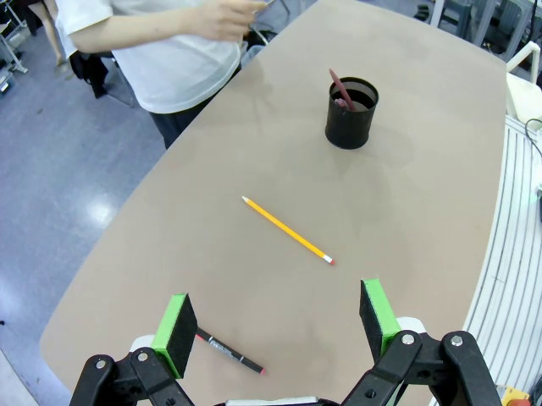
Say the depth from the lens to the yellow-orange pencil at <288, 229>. It's 18.7 inches away.
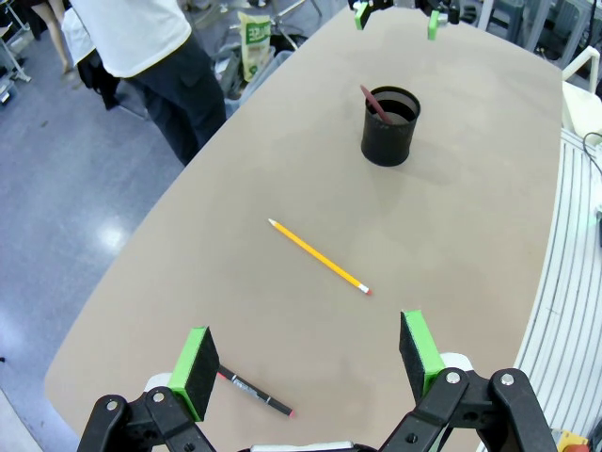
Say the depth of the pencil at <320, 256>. It's 18.7 inches away.
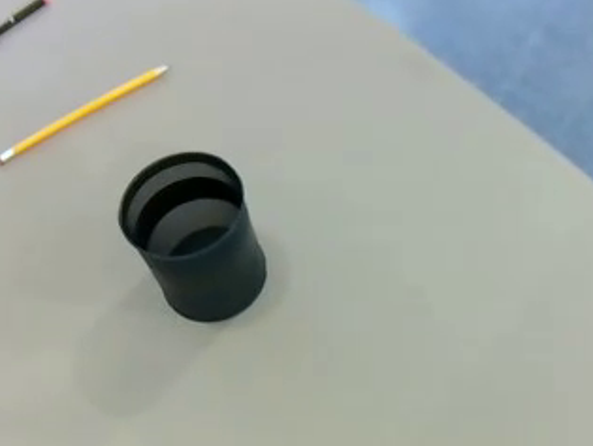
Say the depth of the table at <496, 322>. It's 18.6 inches away.
